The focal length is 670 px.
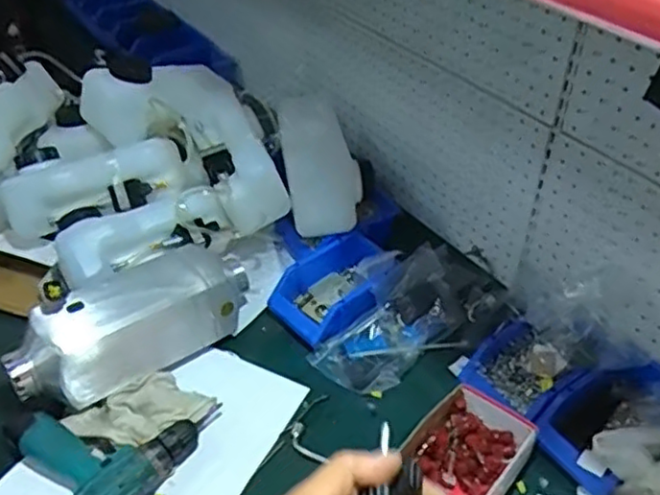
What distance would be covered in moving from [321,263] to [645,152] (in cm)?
48.8

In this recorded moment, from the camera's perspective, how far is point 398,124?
1188 millimetres

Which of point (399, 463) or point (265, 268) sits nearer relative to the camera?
point (399, 463)

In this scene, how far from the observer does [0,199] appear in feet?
3.49

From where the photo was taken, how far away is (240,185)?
1.04 m

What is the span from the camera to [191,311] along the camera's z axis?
0.92 meters

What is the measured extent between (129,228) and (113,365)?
222 mm

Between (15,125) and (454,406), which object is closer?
(454,406)

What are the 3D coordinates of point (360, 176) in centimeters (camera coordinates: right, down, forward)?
(4.8, -11.2, 106.2)

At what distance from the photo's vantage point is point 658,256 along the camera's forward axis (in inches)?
31.76

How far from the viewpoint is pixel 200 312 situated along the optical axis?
935mm

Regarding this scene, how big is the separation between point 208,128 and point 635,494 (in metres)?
0.84

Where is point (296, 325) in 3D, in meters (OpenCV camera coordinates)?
(-0.048, 0.113, 0.972)

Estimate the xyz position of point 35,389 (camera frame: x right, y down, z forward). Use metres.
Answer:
(-0.371, 0.180, 0.848)

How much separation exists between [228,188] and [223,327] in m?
0.21

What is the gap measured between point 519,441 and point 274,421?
0.32m

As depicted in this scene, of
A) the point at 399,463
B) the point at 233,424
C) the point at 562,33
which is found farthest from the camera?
the point at 233,424

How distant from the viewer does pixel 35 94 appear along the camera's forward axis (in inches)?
44.55

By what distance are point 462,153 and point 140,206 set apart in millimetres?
513

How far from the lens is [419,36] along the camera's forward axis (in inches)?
39.90

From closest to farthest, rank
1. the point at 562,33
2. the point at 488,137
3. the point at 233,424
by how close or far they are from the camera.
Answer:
the point at 562,33, the point at 233,424, the point at 488,137

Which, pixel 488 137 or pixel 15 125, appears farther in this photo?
pixel 15 125

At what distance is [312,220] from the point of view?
3.515ft
